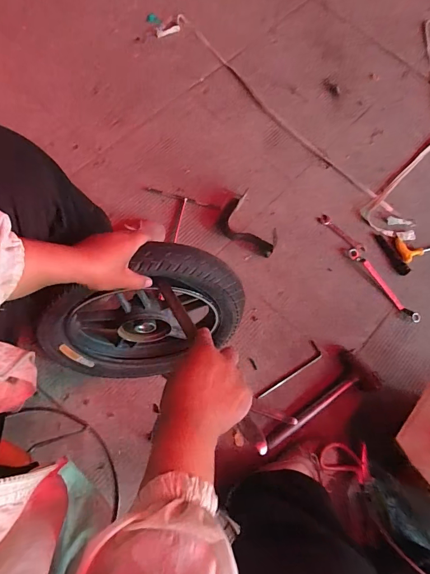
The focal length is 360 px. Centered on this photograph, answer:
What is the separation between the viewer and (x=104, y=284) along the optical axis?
449 mm

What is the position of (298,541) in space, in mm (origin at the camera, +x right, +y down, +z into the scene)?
(86, 262, 371)

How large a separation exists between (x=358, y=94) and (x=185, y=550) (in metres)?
1.195

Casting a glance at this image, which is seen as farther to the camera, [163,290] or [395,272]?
[395,272]

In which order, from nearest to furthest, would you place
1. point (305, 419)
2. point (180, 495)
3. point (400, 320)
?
1. point (180, 495)
2. point (305, 419)
3. point (400, 320)

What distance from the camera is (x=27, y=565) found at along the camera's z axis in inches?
8.01

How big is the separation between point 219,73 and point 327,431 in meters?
0.999

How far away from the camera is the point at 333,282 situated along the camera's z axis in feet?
2.917

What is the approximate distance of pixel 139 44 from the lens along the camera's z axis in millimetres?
1041

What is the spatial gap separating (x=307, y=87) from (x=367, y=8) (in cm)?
55.2

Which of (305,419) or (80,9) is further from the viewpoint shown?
(80,9)

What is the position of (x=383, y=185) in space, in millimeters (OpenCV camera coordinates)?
(453, -274, 970)

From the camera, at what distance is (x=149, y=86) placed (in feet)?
3.361

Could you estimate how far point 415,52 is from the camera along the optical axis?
3.802 feet

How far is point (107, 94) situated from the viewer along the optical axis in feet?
3.307

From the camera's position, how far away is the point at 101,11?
1.080 meters

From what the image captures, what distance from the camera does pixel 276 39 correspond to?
1.115 m

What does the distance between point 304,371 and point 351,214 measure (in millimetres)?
435

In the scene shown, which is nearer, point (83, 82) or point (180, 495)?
point (180, 495)

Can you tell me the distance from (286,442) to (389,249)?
1.763 ft

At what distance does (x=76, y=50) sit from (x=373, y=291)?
1052 millimetres

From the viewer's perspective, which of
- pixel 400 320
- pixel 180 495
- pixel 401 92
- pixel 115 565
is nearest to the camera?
pixel 115 565

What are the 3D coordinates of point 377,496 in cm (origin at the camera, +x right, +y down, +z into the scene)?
(32.3, 41.5, 71.5)
